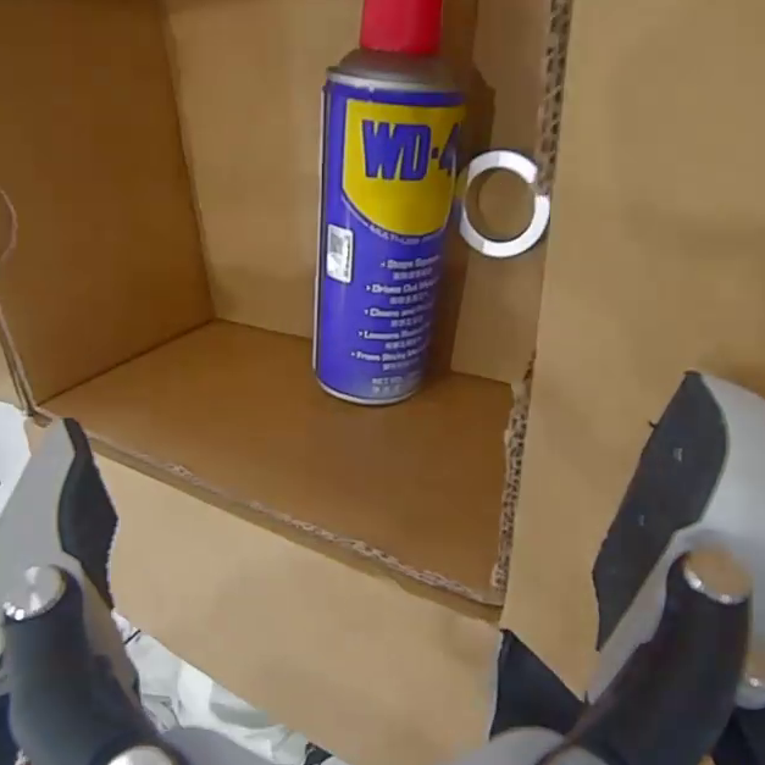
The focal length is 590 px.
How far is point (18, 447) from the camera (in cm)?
231.0
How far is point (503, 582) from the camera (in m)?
0.20
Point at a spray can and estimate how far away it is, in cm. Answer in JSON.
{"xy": [389, 101], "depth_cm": 23.6}
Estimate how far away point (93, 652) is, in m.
0.07
